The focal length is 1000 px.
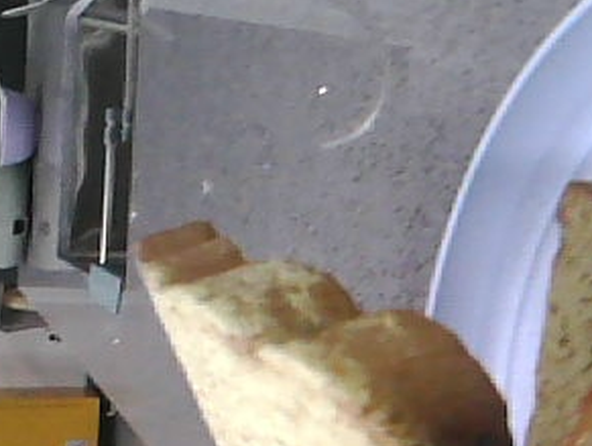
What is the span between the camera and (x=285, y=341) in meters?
0.125

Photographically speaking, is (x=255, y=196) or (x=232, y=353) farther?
(x=255, y=196)

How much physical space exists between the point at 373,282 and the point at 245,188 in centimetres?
17.8

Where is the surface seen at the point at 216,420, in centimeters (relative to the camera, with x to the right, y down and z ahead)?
(-1.2, 3.0, 15.1)

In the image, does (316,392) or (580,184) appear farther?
(580,184)

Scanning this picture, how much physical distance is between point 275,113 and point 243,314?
1.242 ft

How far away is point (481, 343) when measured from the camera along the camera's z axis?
0.927 ft

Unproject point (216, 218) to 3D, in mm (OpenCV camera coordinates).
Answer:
(-46, -2, 595)

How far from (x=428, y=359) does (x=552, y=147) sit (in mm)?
152

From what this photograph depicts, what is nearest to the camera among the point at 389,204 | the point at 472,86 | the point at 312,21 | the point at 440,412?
the point at 440,412

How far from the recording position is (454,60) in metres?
0.337

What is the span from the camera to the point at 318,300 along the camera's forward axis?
135 mm

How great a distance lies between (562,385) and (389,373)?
129mm

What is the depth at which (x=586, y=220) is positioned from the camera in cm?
22.4

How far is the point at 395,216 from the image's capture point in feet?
1.212

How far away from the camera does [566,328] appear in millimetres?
227

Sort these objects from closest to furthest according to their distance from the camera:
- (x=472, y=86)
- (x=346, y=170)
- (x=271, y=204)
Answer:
(x=472, y=86) → (x=346, y=170) → (x=271, y=204)

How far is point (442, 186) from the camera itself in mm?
338

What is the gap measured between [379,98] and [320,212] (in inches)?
2.75

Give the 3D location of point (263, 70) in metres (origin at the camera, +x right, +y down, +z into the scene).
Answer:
(-0.016, -0.079, 0.531)

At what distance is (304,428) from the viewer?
12.2 centimetres

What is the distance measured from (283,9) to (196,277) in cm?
37.2

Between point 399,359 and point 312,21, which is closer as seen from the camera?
point 399,359
